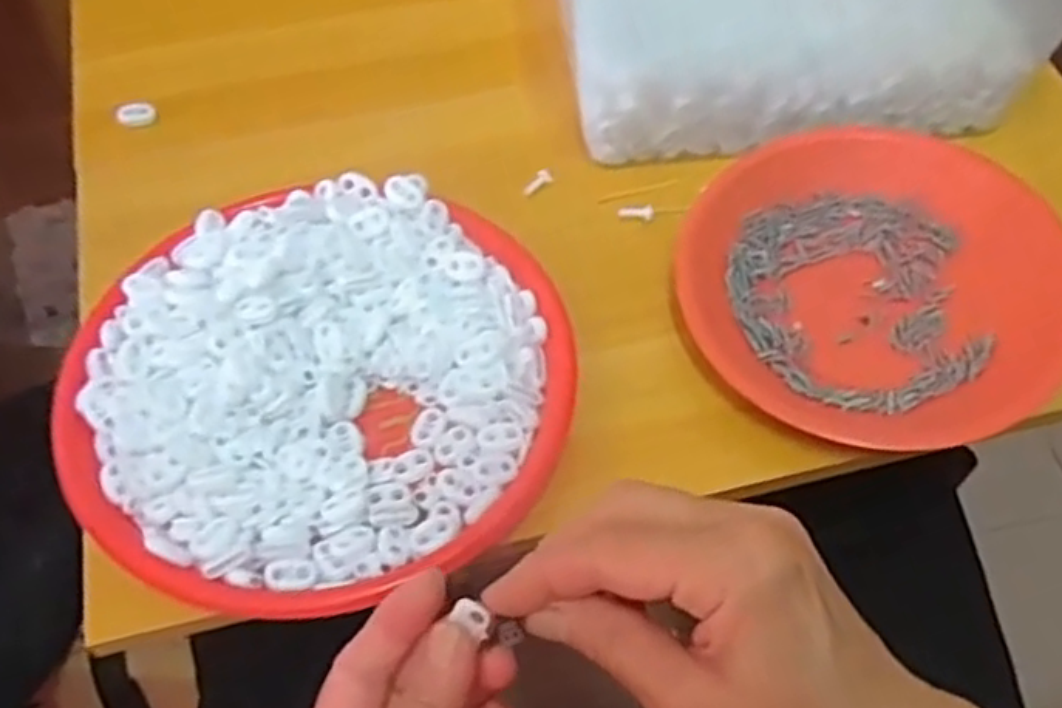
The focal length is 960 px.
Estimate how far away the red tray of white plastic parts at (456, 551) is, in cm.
46.6
